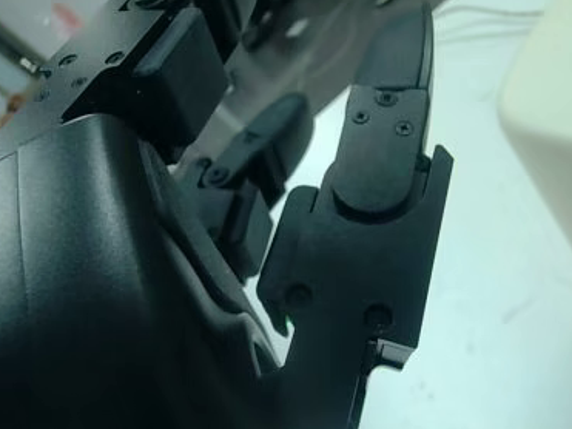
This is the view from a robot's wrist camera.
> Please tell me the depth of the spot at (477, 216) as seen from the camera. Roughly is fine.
About 33 centimeters.
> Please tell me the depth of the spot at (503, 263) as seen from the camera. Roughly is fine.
About 29 centimeters.
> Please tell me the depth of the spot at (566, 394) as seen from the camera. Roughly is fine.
About 23 centimeters.
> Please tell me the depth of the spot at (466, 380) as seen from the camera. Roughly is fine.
About 27 centimeters.
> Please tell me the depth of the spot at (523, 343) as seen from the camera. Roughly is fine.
About 26 centimeters.
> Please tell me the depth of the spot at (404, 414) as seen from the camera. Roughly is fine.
About 28 centimeters.
